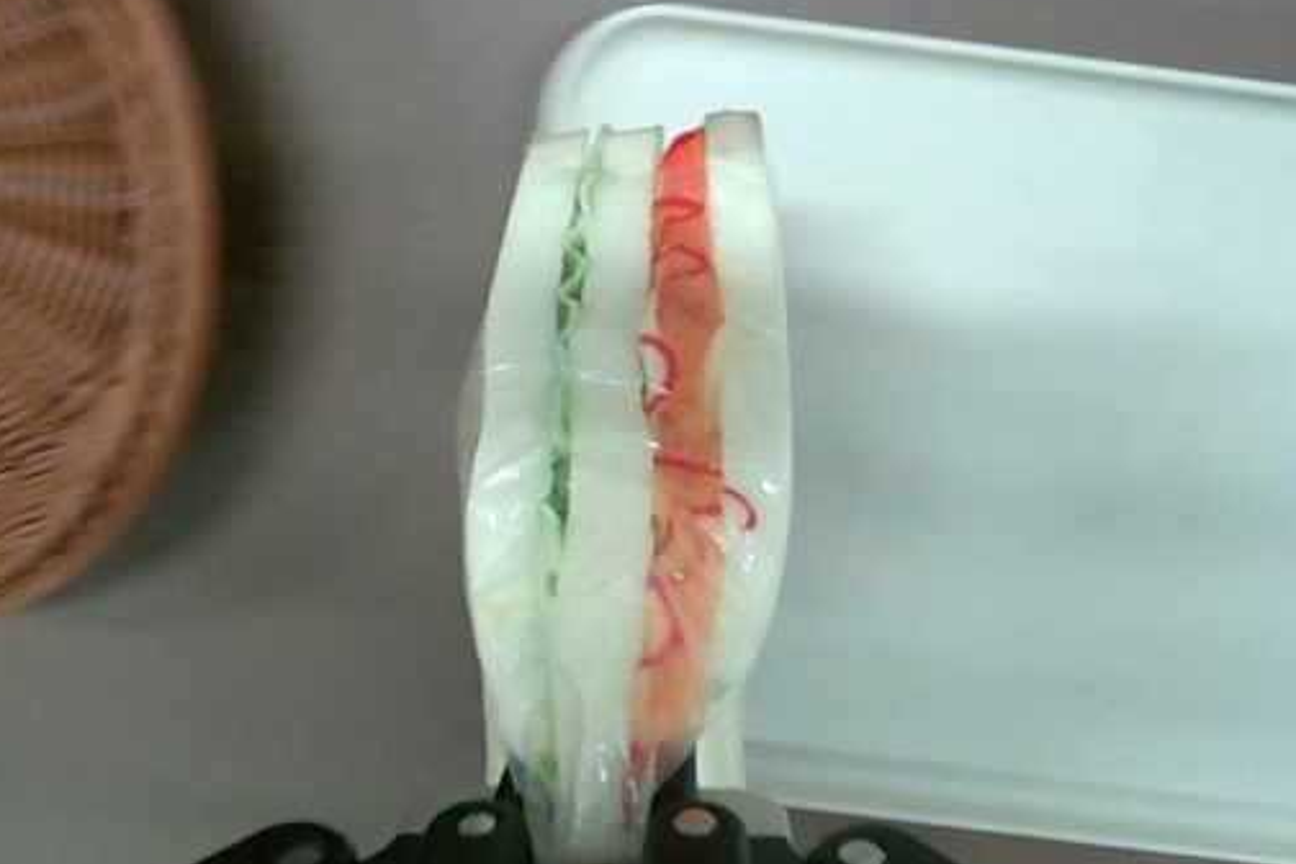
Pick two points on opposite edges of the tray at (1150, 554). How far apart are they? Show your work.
Actual size ~ 26.9 cm
Edges: (981, 826), (1074, 60)
Size in pixels = sqrt((1074 - 981)**2 + (826 - 60)**2) = 772 px
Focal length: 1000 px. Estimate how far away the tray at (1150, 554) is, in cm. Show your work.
Depth = focal length * actual size / size in pixels = 1000 * 26.9 / 772 = 34.8 cm
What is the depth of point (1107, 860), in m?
0.378
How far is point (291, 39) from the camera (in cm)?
30.2
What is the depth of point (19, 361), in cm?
32.4
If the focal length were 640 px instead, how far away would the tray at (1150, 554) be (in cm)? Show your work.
Depth = focal length * actual size / size in pixels = 640 * 26.9 / 772 = 22.3 cm
